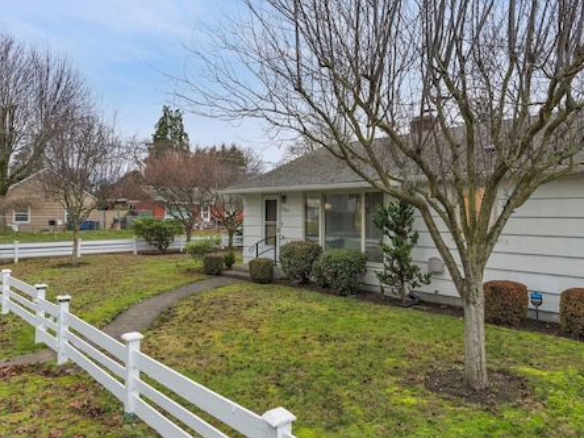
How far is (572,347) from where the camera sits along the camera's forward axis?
543 cm

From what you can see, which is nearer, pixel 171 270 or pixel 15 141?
pixel 171 270

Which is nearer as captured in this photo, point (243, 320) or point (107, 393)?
point (107, 393)

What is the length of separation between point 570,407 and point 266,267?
8.22 metres

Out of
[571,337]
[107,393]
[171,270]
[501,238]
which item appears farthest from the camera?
[171,270]

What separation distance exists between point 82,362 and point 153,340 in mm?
1592

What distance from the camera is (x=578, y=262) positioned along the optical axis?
653 cm

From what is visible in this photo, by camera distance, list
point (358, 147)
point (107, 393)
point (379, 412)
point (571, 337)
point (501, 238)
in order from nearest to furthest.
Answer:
1. point (379, 412)
2. point (107, 393)
3. point (571, 337)
4. point (501, 238)
5. point (358, 147)

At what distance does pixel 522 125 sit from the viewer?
3.90m

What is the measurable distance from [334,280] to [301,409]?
18.4 feet

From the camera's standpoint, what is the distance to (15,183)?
23371 millimetres

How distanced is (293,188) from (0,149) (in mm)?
17472

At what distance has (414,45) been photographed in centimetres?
419

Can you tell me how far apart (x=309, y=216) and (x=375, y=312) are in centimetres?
423

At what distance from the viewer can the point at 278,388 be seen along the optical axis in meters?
4.53

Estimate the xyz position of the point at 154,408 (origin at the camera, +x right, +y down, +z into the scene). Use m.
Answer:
(-1.28, 1.79, 4.16)

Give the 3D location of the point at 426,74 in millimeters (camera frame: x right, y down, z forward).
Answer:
(1337, -1429, 3956)

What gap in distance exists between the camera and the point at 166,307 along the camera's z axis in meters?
8.89

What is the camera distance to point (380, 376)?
15.4 feet

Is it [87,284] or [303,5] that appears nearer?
[303,5]

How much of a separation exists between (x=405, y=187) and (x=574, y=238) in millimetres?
4203

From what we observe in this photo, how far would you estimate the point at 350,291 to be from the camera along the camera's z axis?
9.46 metres

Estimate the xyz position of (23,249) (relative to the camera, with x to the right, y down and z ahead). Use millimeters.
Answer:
(-10602, 1188, 17960)
